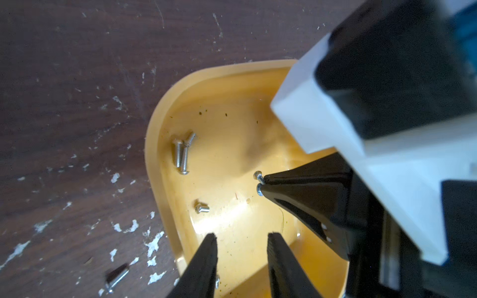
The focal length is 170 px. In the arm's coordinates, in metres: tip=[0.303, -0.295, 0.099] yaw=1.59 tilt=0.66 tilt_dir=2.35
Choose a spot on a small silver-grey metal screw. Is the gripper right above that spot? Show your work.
Small silver-grey metal screw: pixel (182, 171)
Where the gripper would land: (199, 199)
Error right in the image ≈ -0.016 m
Error up in the image ≈ 0.028 m
Image right, in the arm's axes = (cos(yaw), sin(yaw)) = (cos(1.59), sin(1.59)) = (-0.019, 1.000)
Image up, in the arm's axes = (-sin(yaw), cos(yaw)) = (-1.000, -0.019)
Move = error right * image right + error up * image up = -0.016 * (-0.019, 1.000) + 0.028 * (-1.000, -0.019) = (-0.028, -0.017) m
Goal = tip + move = (0.303, -0.295) + (-0.028, -0.017) = (0.275, -0.312) m
Distance to move = sqrt((-0.028)^2 + (-0.017)^2) = 0.033 m
Lined up (within 0.02 m)? 0.033 >= 0.02, so no
